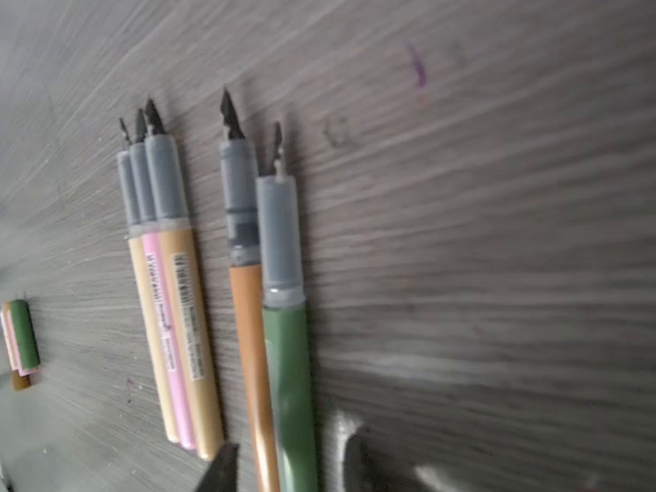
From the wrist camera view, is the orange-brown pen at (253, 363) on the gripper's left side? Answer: yes
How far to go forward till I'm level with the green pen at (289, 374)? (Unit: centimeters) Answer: 1.1 centimeters
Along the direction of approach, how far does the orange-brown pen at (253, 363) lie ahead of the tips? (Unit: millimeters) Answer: 20 millimeters
